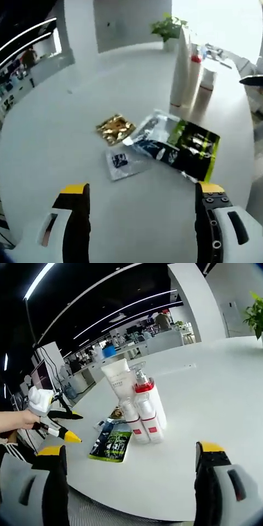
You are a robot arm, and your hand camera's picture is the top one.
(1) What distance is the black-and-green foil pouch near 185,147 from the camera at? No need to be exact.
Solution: About 19 centimeters
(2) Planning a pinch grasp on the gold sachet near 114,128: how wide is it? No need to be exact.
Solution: About 6 centimeters
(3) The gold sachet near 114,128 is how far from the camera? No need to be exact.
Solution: About 23 centimeters
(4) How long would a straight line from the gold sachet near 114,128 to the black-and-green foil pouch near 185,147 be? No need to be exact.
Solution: About 14 centimeters
